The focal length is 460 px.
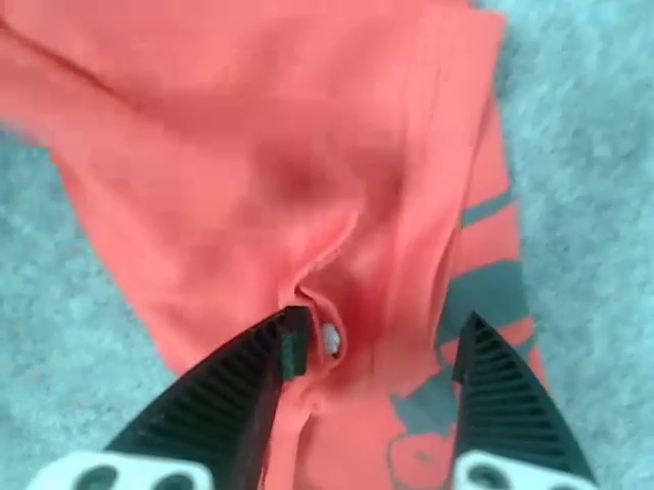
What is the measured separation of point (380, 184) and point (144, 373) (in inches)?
3.79

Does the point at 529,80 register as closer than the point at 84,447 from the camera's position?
Yes

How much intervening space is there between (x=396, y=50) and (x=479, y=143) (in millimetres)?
31

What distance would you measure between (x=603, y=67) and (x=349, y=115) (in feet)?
0.215

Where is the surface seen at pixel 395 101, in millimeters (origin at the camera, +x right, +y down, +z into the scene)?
(15, -36, 114)

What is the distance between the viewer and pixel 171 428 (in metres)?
0.084

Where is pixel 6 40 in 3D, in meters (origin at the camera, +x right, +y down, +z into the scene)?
(-0.077, -0.048, 0.106)

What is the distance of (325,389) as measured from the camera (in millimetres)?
139

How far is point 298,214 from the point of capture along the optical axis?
0.123m

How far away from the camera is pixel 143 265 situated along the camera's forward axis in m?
0.126

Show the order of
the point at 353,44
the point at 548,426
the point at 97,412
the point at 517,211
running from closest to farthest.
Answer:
the point at 548,426
the point at 353,44
the point at 517,211
the point at 97,412

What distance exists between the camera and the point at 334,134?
4.57 inches

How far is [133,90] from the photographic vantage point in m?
0.112

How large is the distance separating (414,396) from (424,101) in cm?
8.9

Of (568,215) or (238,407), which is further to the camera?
(568,215)

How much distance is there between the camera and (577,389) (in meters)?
0.157

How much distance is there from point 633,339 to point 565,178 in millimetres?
63

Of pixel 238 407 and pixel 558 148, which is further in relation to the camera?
pixel 558 148

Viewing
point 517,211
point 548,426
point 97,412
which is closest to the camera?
point 548,426

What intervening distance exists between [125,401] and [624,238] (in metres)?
0.164

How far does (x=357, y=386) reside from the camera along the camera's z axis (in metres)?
0.140

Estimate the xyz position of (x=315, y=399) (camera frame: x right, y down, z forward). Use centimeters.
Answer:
(-0.6, 4.7, 14.0)

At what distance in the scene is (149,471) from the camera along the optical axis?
0.071m
